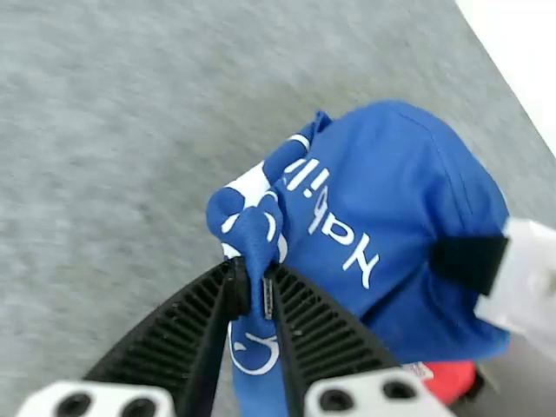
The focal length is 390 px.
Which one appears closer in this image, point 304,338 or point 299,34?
point 304,338

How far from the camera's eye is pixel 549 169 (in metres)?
0.458

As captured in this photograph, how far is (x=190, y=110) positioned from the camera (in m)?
0.326

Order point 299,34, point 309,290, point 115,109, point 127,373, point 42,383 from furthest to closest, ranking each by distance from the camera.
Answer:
1. point 299,34
2. point 115,109
3. point 42,383
4. point 309,290
5. point 127,373

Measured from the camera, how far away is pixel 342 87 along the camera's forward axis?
0.380 metres

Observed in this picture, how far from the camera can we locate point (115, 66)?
0.318 meters

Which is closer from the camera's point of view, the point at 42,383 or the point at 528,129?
the point at 42,383

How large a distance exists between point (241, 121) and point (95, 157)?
119 millimetres

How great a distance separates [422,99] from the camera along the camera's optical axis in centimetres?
40.6

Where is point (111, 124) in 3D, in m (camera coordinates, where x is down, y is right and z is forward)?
(-0.060, -0.119, 0.302)

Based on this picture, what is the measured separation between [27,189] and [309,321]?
0.828 ft

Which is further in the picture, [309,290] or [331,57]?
[331,57]

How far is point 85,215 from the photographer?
279 millimetres

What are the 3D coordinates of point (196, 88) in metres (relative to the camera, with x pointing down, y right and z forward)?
(-0.098, -0.060, 0.335)

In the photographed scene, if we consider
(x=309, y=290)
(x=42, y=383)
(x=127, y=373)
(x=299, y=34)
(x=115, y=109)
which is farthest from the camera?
(x=299, y=34)

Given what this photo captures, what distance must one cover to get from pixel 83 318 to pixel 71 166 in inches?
4.21

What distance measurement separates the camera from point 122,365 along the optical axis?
3.28 inches

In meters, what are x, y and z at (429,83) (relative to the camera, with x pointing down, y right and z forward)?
(-0.125, 0.168, 0.414)

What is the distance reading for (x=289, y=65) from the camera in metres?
0.370

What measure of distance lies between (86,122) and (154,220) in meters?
0.089

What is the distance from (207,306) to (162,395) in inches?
1.39

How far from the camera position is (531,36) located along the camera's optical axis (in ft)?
1.547

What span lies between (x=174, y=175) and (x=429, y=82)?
28.5 centimetres
